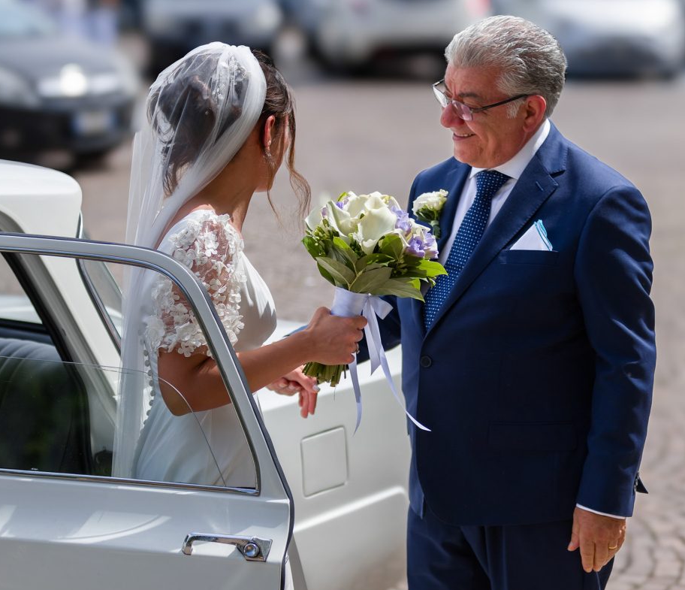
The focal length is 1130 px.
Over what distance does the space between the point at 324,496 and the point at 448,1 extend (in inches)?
509

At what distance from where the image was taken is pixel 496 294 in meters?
2.61

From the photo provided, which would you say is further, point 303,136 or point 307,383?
point 303,136

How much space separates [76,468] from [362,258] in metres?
0.78

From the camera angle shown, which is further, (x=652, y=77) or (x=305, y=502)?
(x=652, y=77)

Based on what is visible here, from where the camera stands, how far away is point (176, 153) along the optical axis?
2642 mm

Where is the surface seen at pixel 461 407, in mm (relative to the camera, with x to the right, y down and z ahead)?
(284, 269, 2695)

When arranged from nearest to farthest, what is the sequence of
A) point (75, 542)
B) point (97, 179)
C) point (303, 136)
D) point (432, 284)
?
point (75, 542) → point (432, 284) → point (97, 179) → point (303, 136)

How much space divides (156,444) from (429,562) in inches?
32.4

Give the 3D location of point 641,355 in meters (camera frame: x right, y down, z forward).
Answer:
(0.67, 0.14, 2.52)

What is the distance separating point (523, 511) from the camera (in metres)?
2.66

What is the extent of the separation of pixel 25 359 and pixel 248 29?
44.9 ft

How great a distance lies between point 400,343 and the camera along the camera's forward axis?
3.24 metres

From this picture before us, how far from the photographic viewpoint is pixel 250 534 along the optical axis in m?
2.27

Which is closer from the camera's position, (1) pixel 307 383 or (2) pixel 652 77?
(1) pixel 307 383

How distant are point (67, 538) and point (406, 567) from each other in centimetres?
121

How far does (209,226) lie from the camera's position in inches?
98.0

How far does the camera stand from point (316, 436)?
301 cm

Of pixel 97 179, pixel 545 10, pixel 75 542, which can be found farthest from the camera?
pixel 545 10

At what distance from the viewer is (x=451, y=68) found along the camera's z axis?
8.96 feet

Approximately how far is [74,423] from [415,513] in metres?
0.94

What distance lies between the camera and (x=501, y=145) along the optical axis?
273 cm

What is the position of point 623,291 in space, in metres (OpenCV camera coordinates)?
(0.62, -0.01, 2.50)
